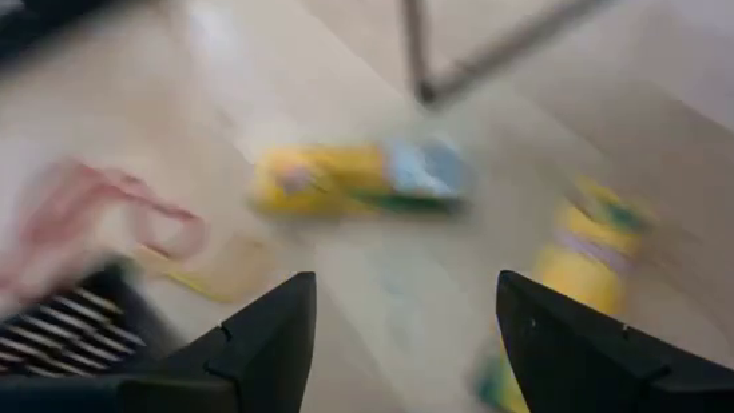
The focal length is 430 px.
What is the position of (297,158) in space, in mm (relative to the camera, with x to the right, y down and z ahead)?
(-32, -22, 197)

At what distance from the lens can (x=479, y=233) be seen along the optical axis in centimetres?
19.2

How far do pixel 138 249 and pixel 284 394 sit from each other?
0.18m

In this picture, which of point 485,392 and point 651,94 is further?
point 651,94

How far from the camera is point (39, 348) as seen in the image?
16.8cm

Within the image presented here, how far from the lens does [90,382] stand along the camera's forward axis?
3.5cm

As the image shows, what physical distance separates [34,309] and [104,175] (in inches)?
4.86

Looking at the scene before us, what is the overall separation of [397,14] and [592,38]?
0.389 ft

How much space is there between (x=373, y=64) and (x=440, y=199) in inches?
4.58

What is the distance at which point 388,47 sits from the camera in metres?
0.27

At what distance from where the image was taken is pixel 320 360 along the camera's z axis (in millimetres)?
177

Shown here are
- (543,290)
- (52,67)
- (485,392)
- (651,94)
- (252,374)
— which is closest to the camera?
(252,374)

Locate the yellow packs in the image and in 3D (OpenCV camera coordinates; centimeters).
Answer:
(360,179), at (-0.3, -1.2, 19.2)

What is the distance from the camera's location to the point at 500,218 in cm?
19.4

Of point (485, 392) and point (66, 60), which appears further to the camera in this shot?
point (66, 60)

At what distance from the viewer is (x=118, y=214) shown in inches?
9.54

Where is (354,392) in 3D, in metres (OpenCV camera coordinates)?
(-0.005, 0.073, 0.167)

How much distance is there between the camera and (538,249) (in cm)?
18.3
